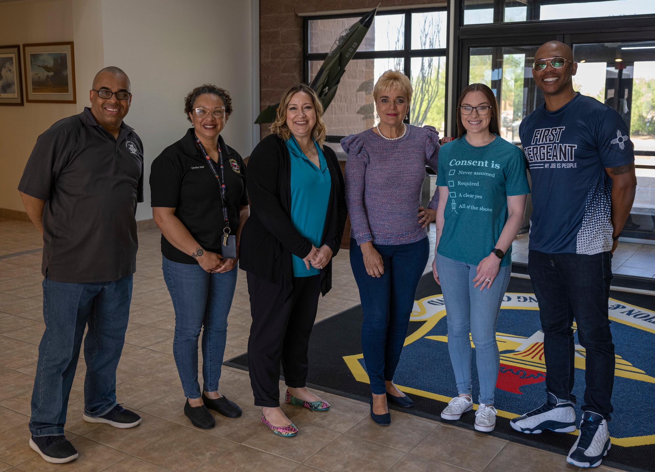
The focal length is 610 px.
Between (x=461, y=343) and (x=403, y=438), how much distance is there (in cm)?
50

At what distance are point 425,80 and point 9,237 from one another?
19.7 feet

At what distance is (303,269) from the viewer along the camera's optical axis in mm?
2658

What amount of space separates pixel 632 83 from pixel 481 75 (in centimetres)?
136

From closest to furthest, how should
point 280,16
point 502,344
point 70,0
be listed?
point 502,344 < point 70,0 < point 280,16

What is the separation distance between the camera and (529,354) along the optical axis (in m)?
3.71

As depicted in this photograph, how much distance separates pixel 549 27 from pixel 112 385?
479cm

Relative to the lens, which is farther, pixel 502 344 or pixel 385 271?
pixel 502 344

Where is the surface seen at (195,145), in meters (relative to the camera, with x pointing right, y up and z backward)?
(-0.57, 0.39, -2.63)

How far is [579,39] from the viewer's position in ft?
17.9

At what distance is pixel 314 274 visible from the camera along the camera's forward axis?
107 inches

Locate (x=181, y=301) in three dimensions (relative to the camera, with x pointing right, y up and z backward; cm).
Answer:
(-64, -29, -268)

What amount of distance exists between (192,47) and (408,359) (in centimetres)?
652

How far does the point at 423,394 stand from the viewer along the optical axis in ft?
10.3

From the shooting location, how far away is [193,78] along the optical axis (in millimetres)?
8727

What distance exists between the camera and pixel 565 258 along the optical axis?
2.49m

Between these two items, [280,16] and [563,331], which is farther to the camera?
[280,16]

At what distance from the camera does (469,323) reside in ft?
9.00

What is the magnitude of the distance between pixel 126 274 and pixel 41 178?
1.72 feet

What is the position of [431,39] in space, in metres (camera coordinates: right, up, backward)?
(1.49, 2.82, -8.77)

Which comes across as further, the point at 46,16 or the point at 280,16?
the point at 280,16

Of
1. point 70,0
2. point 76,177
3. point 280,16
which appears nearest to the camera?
point 76,177

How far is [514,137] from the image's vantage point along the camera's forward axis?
6.09 metres
